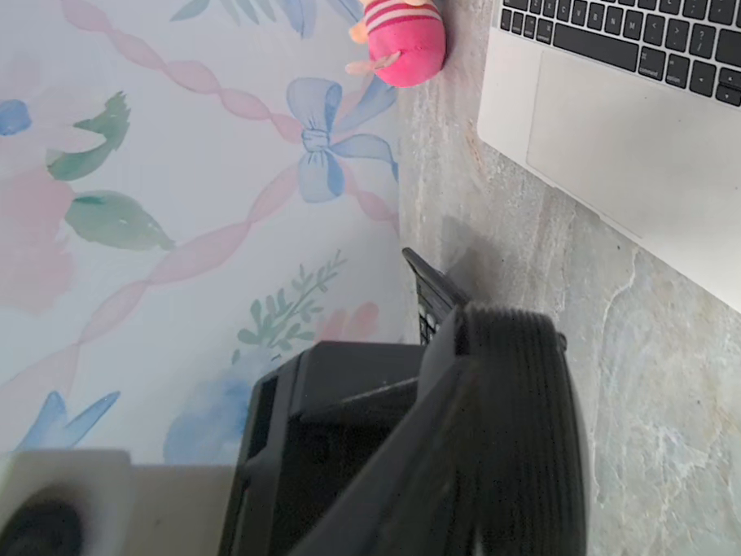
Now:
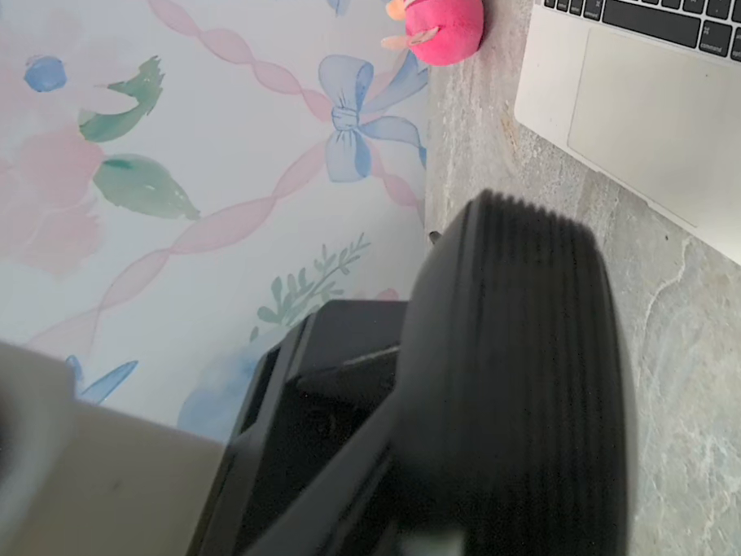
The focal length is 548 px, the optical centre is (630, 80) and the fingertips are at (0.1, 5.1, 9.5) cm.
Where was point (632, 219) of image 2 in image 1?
[587, 231]
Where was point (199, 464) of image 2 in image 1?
[217, 490]
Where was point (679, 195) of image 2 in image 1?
[627, 210]
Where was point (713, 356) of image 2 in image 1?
[662, 355]
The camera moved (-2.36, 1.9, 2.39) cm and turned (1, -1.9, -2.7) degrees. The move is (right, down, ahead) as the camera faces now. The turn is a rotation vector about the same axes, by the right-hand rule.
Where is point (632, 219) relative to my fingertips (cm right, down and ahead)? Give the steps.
Match in image 1: (587, 231)
Lens distortion: small
Corrected for the turn = (587, 231) rotated by (-1, 1.9, 2.7) degrees = (598, 239)
Shift in x = 598 - 632 = -34 px
Pixels from centre = 598 - 630 = -32 px
Depth = (focal length × move right - pixels from centre × move ahead) / shift = (548 × (-2.36) - (-32) × 2.39) / (-34) = (-1293.28 - (-76.48)) / (-34) = -1216.8 / (-34) = 35.8 cm
Right of the camera ≈ 0.1 cm
Down from the camera ≈ 8.4 cm
From the fingertips = (right, down, depth) - fingertips = (0.1, 8.4, 35.8) - (0.1, 5.1, 9.5) = (0.0, 3.3, 26.3) cm
Between the fingers? no
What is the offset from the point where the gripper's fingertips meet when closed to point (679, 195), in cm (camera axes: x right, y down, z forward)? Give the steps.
Match in image 1: (627, 210)
Lens distortion: small
Corrected for the turn = (627, 210) rotated by (-1, 1.9, 2.7) degrees = (639, 220)
Shift in x = 639 - 679 = -40 px
Pixels from centre = 639 - 630 = 9 px
Depth = (focal length × move right - pixels from centre × move ahead) / shift = (548 × (-2.36) - 9 × 2.39) / (-40) = (-1293.28 - 21.51) / (-40) = -1314.79 / (-40) = 32.9 cm
Right of the camera ≈ 2.9 cm
Down from the camera ≈ 6.5 cm
From the fingertips = (right, down, depth) - fingertips = (2.9, 6.5, 32.9) - (0.1, 5.1, 9.5) = (2.8, 1.4, 23.4) cm
Between the fingers? no
